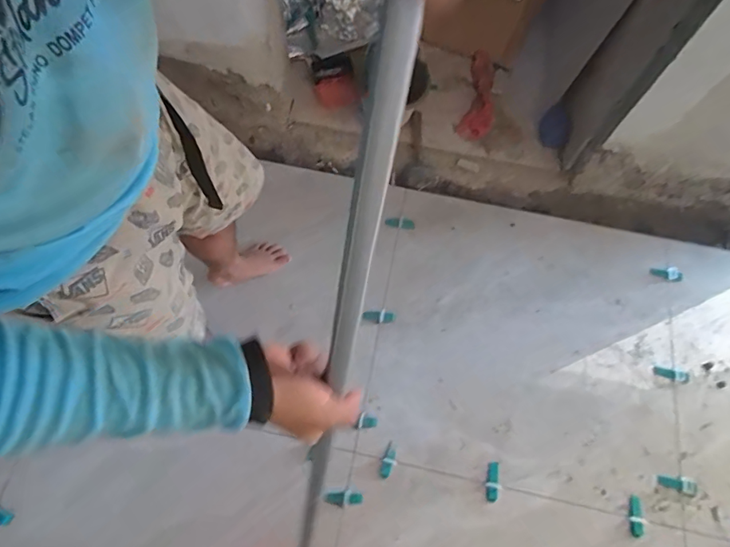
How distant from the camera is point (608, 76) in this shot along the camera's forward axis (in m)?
1.252

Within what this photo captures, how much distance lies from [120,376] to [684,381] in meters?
1.323

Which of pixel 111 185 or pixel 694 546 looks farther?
pixel 694 546

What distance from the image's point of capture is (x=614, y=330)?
125.8cm

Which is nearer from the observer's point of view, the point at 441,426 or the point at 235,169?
the point at 235,169

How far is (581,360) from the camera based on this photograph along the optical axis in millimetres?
1216

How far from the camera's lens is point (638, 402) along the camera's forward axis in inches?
46.17

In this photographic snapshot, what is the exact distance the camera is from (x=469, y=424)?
3.766ft

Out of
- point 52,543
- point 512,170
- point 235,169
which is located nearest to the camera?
point 235,169

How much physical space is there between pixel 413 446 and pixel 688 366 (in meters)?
0.741

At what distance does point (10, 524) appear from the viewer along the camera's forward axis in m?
0.981

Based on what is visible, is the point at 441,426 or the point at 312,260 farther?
the point at 312,260

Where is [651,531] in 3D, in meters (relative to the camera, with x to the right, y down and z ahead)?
(0.649, 0.587, 1.065)

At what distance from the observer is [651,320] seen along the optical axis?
4.183 feet

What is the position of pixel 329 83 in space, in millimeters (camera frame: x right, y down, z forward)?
(-120, -632, 1525)

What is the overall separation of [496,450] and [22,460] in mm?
1134

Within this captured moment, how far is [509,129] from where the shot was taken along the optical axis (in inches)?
61.54

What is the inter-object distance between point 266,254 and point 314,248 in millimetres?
333

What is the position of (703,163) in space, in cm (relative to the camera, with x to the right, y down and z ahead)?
(83.4, -27.1, 117.0)

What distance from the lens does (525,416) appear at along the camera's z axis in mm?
1165

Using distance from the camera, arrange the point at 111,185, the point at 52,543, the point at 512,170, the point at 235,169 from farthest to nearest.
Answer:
the point at 512,170 → the point at 52,543 → the point at 235,169 → the point at 111,185

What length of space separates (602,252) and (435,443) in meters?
0.727

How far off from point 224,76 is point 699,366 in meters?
1.491
